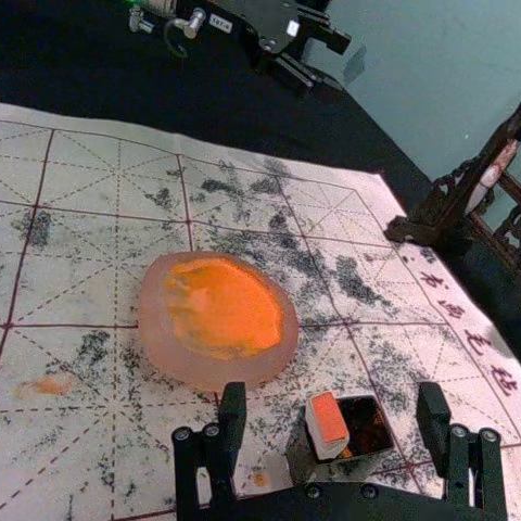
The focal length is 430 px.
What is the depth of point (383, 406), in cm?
26.0
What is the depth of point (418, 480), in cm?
23.0
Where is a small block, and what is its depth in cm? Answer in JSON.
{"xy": [326, 424], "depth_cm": 15.2}
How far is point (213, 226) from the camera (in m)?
0.332
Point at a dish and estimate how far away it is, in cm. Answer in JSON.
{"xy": [168, 352], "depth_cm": 21.9}
